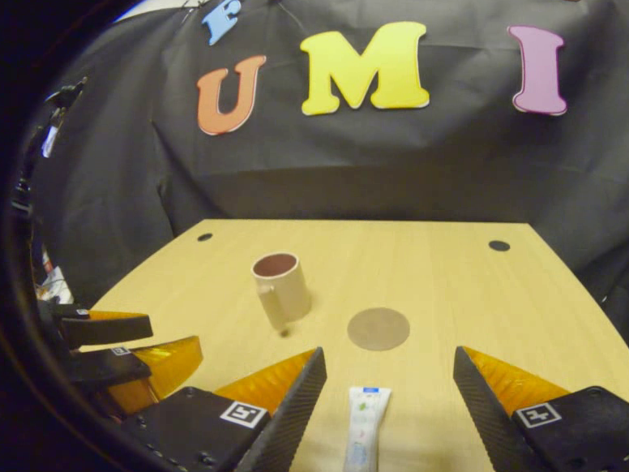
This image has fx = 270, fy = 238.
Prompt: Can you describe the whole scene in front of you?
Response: A light wooden table stands in front of a black cloth backdrop with large colourful letters on it. On the table are a mug, a flat round brown disc and a white tube with a blue end. My black and orange gripper fingers reach in from the bottom of the view.

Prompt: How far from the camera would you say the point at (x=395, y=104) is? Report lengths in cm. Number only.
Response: 58.0

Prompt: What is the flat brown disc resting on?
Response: The flat brown disc is resting on the light wooden table.

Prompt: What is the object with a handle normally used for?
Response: It is normally used for drinking hot drinks such as coffee or tea.

